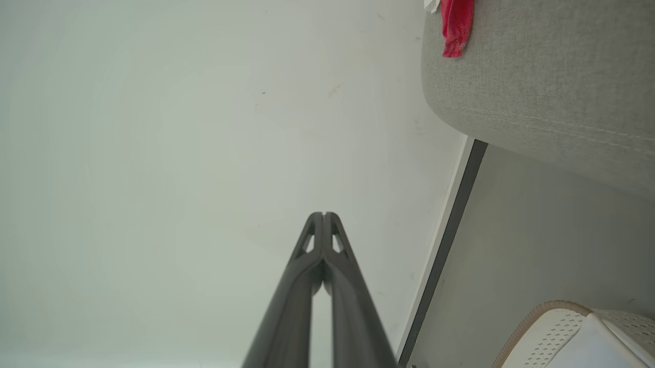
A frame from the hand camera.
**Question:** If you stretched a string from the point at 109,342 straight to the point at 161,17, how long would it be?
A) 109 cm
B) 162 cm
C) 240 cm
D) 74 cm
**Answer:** A

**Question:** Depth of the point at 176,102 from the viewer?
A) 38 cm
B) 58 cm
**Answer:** B

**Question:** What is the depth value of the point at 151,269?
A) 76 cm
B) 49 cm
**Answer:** A

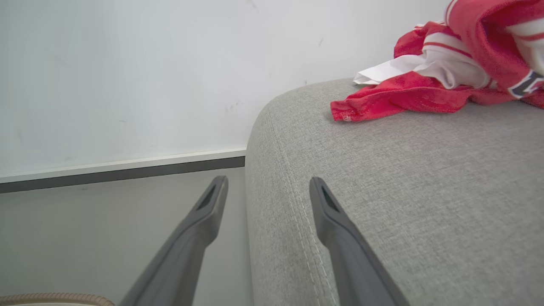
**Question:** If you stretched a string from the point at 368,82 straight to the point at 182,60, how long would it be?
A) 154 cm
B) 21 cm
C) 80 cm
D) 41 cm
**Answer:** D

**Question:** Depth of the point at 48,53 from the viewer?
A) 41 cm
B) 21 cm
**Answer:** A

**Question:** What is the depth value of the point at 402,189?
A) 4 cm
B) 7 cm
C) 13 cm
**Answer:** C

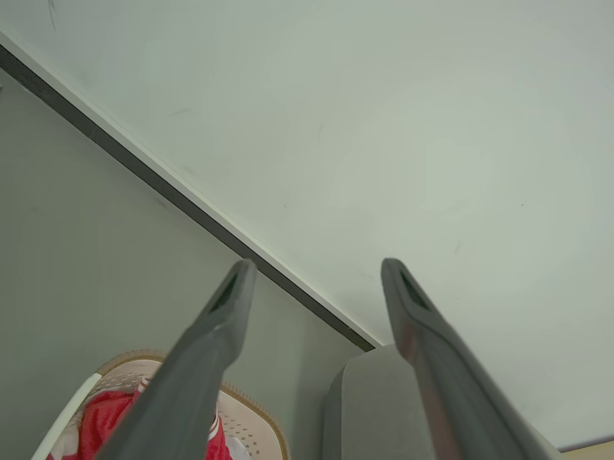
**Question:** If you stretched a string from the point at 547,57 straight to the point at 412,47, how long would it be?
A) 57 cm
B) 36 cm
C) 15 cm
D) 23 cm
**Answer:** D

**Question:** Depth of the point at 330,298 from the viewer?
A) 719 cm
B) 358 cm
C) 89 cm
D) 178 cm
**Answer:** C

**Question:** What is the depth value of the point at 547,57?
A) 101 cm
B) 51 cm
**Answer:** B

